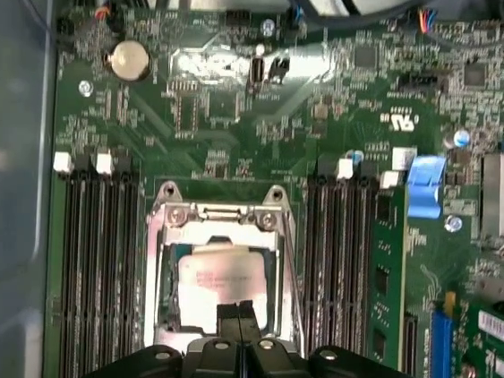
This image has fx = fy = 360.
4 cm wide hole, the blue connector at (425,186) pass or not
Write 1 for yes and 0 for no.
1
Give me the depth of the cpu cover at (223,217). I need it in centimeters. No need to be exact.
18 cm.
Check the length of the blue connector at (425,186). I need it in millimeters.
31 mm.
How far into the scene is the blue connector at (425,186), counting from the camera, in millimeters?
180 mm.
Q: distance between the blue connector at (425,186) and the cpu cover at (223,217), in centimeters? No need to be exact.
10 cm.
